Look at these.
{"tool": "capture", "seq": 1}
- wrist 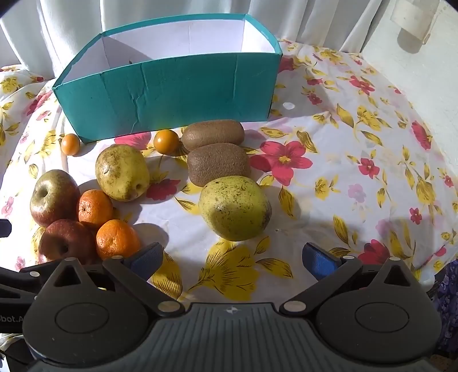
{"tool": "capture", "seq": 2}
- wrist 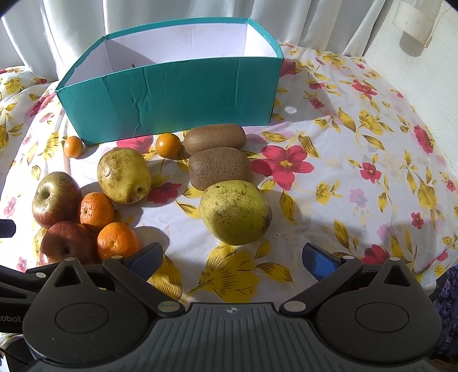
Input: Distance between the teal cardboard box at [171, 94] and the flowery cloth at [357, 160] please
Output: Roughly 10.5 inches.
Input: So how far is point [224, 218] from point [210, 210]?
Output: I'd say 0.6 inches.
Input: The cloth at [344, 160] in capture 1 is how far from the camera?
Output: That's 10.6 inches.
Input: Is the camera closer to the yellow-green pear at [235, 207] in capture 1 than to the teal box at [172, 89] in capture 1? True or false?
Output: True.
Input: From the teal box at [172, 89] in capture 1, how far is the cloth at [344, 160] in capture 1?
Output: Around 9.5 inches.
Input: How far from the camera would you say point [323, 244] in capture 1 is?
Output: Its depth is about 8.3 inches.
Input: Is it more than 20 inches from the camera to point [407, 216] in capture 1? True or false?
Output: False.
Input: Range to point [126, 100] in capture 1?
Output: 8.2 inches or so.
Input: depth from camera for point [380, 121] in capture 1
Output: Close to 12.9 inches.
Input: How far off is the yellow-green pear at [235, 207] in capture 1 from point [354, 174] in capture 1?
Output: Around 7.6 inches.
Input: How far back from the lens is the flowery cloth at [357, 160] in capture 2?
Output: 10.8 inches or so.
